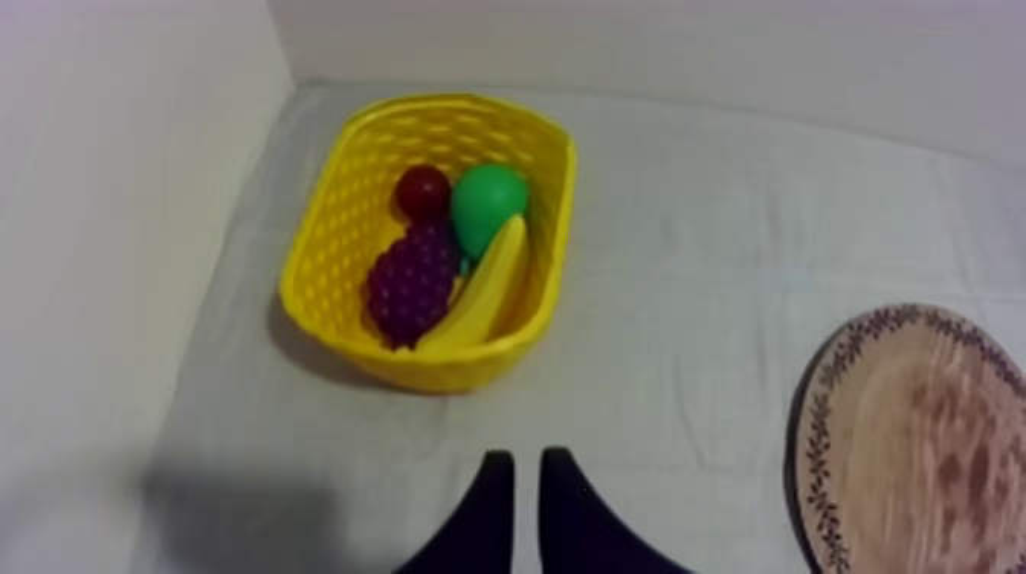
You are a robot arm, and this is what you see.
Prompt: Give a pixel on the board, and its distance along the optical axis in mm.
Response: (x=916, y=445), 412mm

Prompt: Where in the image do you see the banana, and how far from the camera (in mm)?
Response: (x=489, y=290), 442mm

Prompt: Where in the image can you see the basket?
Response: (x=443, y=112)

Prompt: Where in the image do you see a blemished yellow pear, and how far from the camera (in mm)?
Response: I can't find the blemished yellow pear in this picture.

